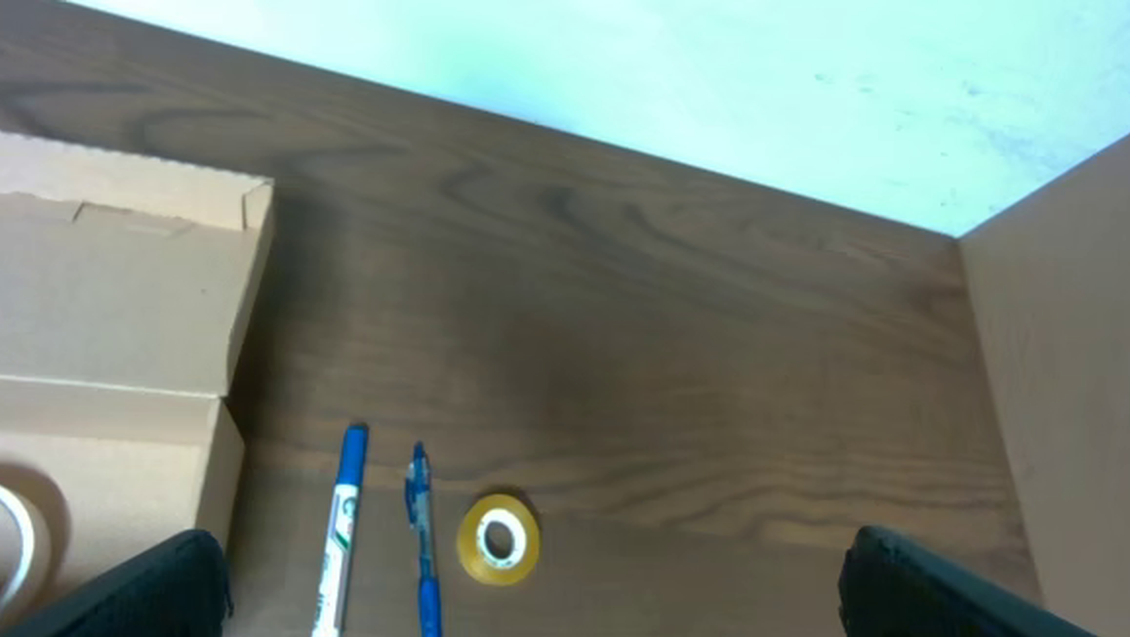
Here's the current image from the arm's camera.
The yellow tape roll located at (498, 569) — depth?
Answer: 414 millimeters or so.
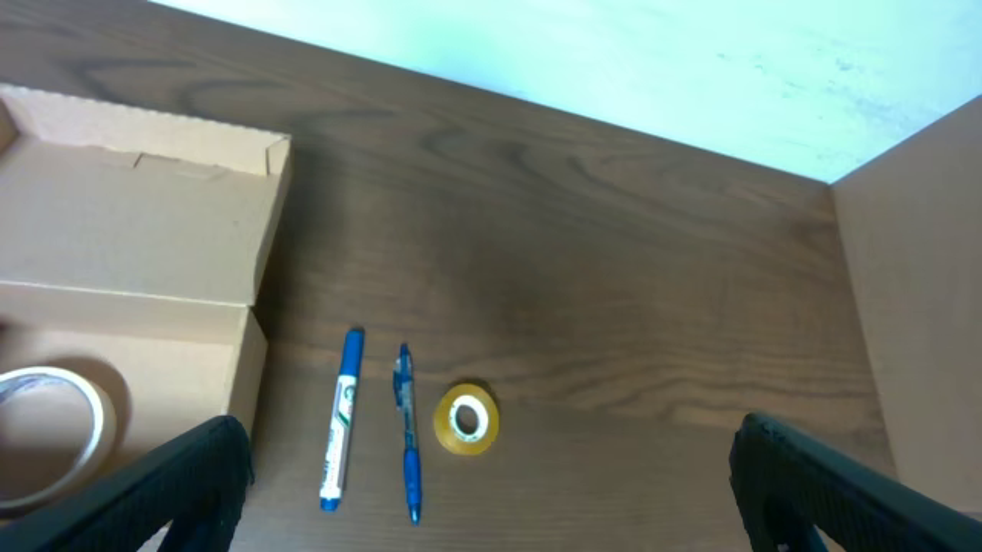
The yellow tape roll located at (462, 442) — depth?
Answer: 413 millimeters or so.
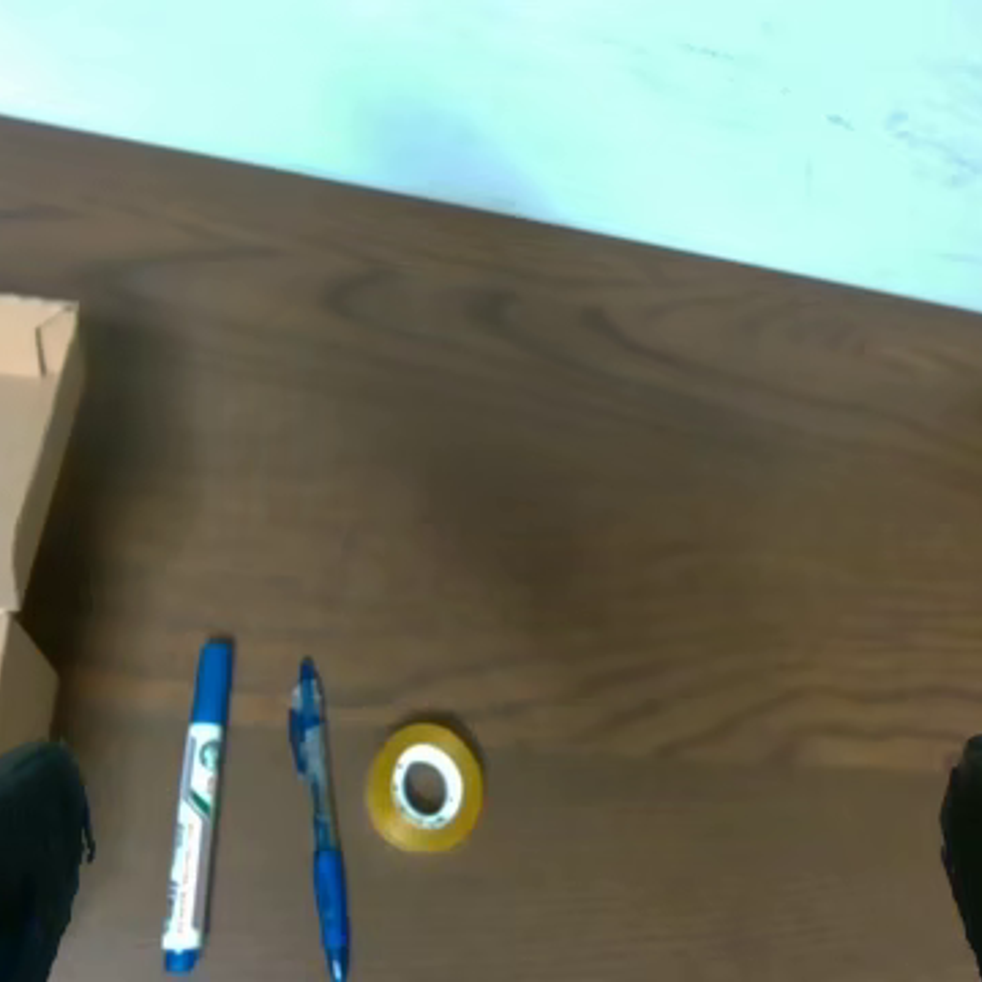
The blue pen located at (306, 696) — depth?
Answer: 433 millimeters or so.
